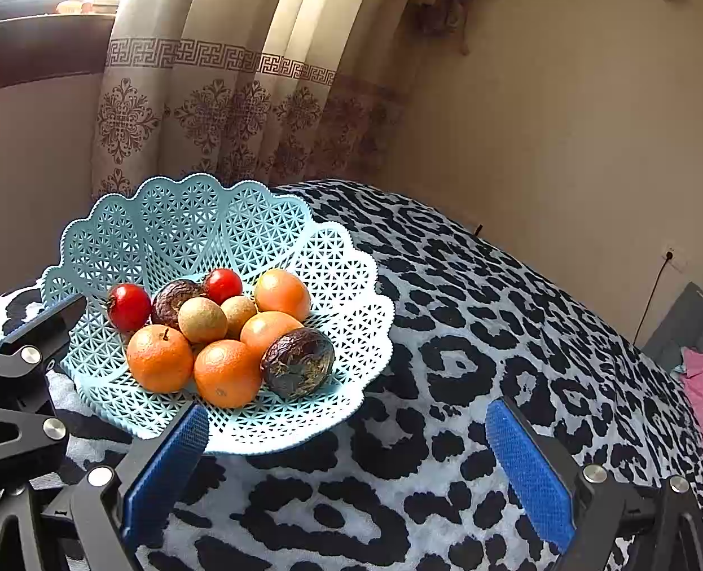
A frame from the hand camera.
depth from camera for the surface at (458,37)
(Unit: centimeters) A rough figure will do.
125 centimetres
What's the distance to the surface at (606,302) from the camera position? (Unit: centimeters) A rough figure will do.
134 centimetres
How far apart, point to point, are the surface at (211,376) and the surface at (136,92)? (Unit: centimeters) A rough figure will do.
50 centimetres
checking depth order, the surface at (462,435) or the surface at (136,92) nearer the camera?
The surface at (462,435)
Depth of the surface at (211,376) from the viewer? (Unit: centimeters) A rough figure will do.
16 centimetres
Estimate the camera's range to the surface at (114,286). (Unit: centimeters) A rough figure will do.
19 centimetres
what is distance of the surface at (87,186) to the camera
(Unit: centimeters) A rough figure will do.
50 centimetres
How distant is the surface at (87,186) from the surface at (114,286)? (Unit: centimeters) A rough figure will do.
50 centimetres
